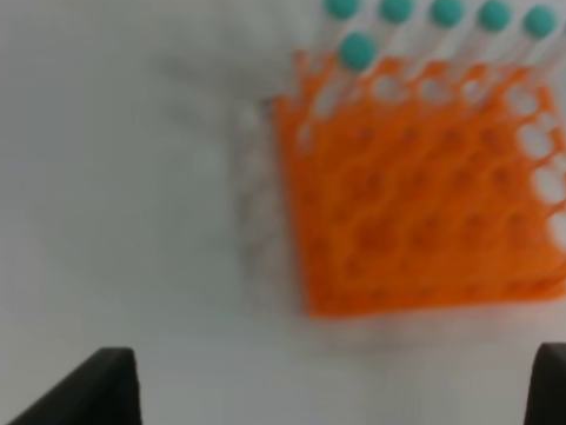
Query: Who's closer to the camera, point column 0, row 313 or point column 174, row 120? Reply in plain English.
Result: Point column 0, row 313, by the look of it.
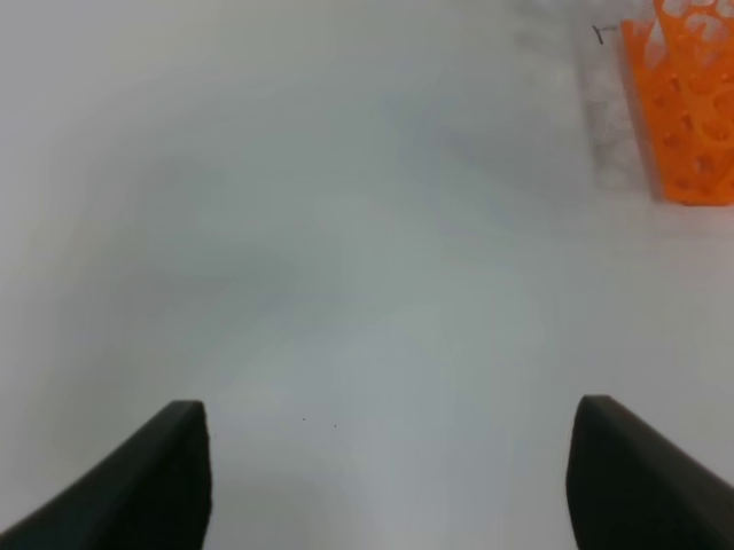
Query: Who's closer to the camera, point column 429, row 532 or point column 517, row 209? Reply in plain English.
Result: Point column 429, row 532, by the look of it.
